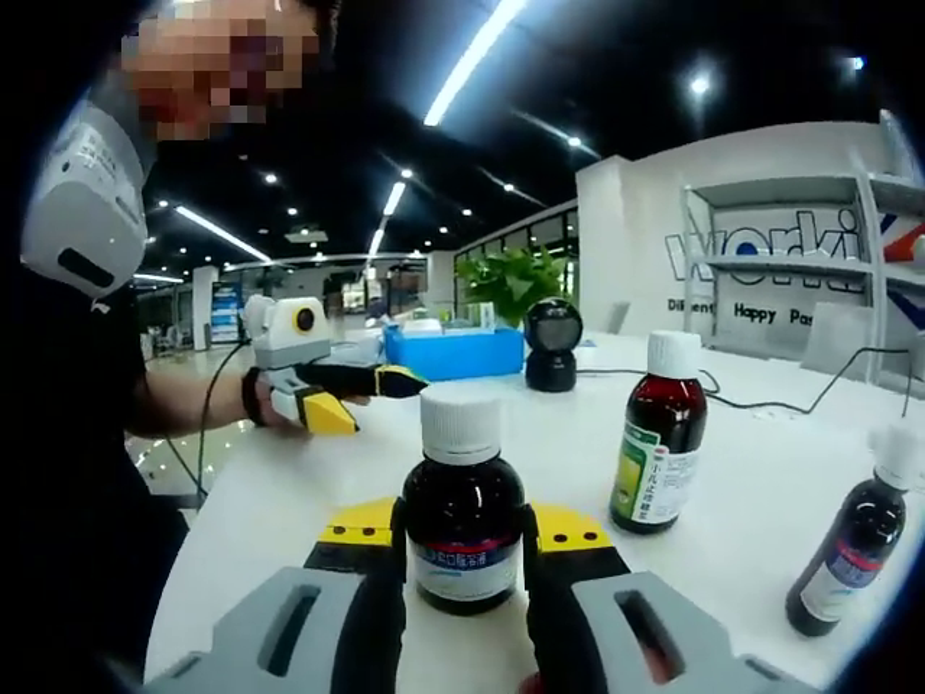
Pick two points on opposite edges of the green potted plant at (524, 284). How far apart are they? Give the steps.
True size ≈ 26.7 cm
Endpoints: (469, 298), (560, 276)
Size in the image = √((560 − 469)² + (298 − 276)²) = 94 px
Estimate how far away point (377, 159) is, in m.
3.117
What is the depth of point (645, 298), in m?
2.746
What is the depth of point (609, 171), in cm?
262.2
